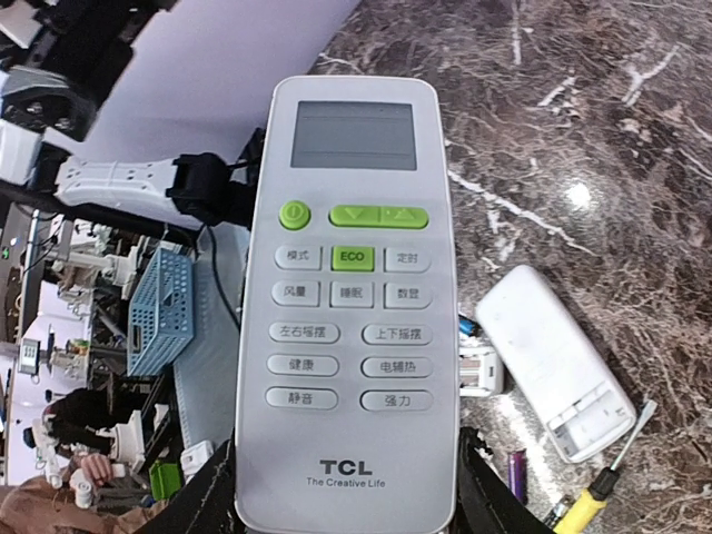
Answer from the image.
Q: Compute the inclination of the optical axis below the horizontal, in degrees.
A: 41°
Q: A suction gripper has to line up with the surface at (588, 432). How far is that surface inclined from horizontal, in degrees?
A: 5°
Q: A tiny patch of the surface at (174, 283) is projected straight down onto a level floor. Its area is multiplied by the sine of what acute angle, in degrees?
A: 4°
